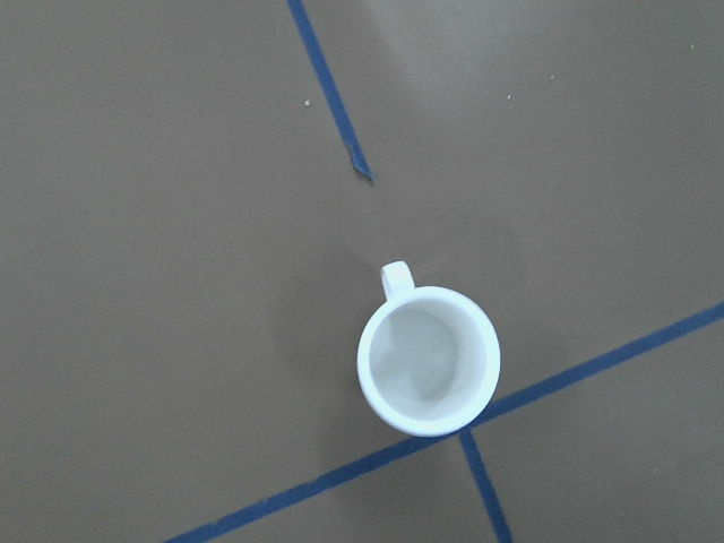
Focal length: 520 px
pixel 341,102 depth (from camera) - 380 millimetres.
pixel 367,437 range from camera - 347 millimetres.
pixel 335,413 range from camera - 348 millimetres.
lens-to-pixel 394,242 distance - 366 millimetres.
